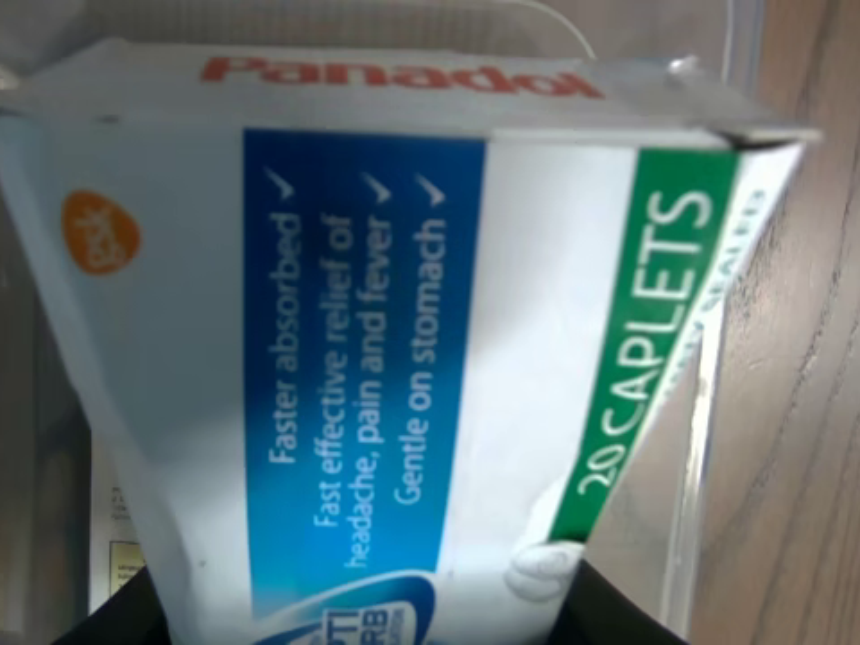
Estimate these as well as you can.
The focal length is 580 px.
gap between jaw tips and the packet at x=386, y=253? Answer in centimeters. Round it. ~6 cm
